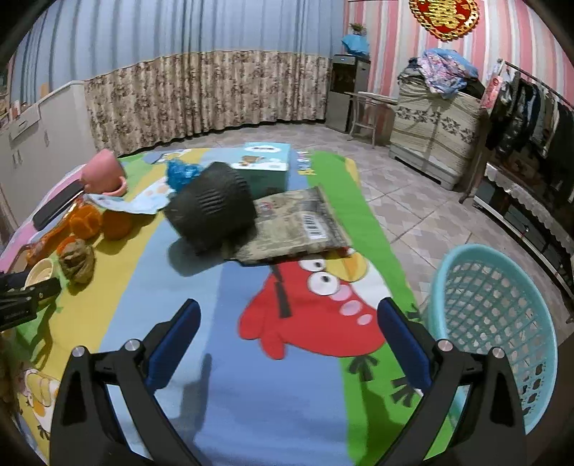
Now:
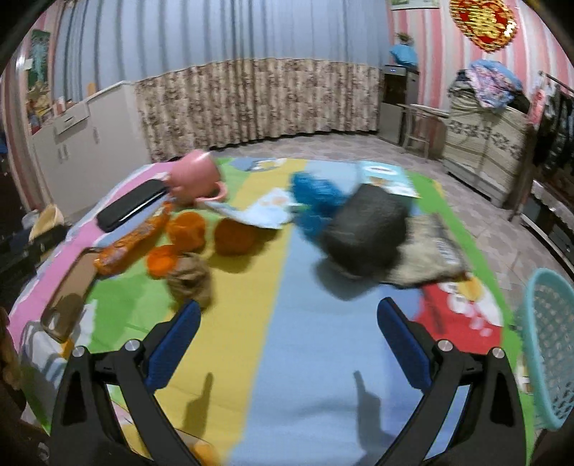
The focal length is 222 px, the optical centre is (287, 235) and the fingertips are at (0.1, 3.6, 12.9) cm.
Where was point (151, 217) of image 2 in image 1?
[66, 213]
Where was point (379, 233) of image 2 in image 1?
[207, 209]
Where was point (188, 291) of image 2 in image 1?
[70, 269]
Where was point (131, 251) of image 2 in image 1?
[48, 243]
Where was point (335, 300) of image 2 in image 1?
[178, 276]
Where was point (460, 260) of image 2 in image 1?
[331, 234]
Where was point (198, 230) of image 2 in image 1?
[90, 220]
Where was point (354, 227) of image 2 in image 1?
[182, 204]
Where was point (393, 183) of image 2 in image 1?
[266, 160]
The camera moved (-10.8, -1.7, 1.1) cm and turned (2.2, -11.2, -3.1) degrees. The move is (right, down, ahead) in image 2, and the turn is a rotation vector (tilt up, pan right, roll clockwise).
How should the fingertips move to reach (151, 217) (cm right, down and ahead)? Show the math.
Same point in image 1: (66, 213)
Lens distortion: too large to triangulate
Estimated depth ≈ 26.6 cm
Right of the camera ≈ -19.1 cm
Down from the camera ≈ -2.5 cm
From the fingertips = (right, down, depth) - fingertips = (-19.1, -2.5, 26.6) - (0.1, 3.6, 12.9) = (-19.2, -6.1, 13.7) cm
Would closing now pinch that exact spot? no
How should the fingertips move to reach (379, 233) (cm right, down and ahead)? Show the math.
Same point in image 1: (207, 209)
Lens distortion: too large to triangulate
Estimated depth ≈ 17.8 cm
Right of the camera ≈ 7.8 cm
Down from the camera ≈ -0.1 cm
From the fingertips = (right, down, depth) - fingertips = (7.8, -0.1, 17.8) - (0.1, 3.6, 12.9) = (7.7, -3.7, 4.9) cm
Would closing now pinch that exact spot? no
